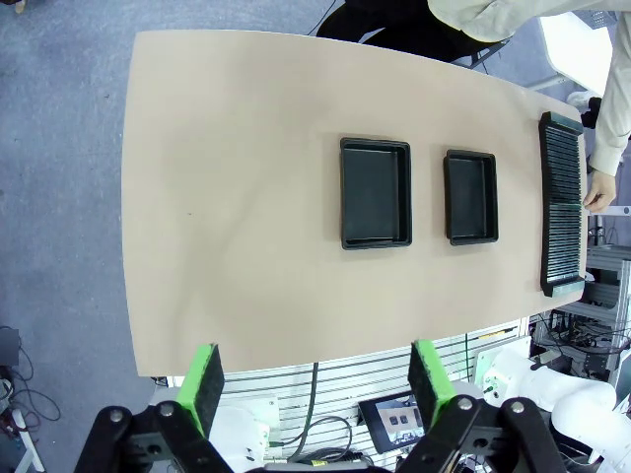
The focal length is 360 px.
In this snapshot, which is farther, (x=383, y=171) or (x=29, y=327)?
(x=29, y=327)

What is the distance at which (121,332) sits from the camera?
131.7cm

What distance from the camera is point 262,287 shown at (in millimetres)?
587

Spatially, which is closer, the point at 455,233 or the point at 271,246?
the point at 271,246

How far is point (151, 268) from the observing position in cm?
52.8

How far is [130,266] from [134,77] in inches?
12.30

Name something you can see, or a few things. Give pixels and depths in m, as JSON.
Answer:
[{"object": "rack", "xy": [565, 217], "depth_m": 0.794}, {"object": "trays", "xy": [376, 192], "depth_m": 0.637}]

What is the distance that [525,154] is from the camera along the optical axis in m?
0.755

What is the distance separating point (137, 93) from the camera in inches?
19.52

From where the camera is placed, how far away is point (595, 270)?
6.540 feet

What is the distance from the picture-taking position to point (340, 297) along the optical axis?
0.631 metres

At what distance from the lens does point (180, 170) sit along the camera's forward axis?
531 millimetres

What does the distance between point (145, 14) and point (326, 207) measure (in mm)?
1352

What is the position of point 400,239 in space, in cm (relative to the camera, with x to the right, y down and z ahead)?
(15.7, -0.2, 64.3)

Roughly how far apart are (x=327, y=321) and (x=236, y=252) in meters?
0.205

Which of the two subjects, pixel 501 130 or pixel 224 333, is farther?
pixel 501 130

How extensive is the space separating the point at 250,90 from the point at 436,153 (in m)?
0.378

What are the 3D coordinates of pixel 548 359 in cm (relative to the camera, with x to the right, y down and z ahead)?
(160.2, 81.1, 198.0)
